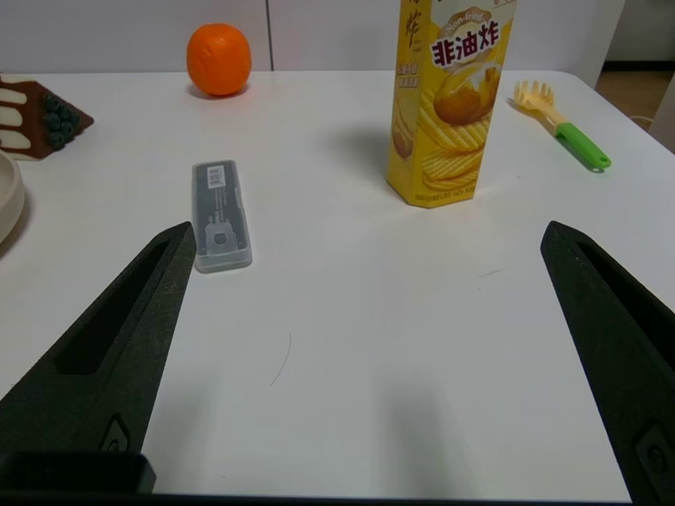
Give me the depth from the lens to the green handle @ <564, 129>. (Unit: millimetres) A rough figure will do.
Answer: Somewhere near 431 millimeters.
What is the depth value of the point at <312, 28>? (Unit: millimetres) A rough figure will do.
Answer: 564 millimeters.
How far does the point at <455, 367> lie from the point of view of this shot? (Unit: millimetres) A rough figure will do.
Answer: Its depth is about 231 millimeters.
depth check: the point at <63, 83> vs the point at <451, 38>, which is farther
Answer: The point at <63, 83> sits farther back.
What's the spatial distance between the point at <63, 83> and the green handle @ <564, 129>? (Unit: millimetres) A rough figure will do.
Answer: It's about 575 millimeters.
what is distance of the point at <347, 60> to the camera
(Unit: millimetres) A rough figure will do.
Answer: Roughly 590 millimeters from the viewpoint.
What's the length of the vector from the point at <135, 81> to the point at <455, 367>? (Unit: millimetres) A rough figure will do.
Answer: About 532 millimeters, straight-line.
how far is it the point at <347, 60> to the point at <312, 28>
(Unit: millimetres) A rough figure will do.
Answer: Around 58 millimeters.
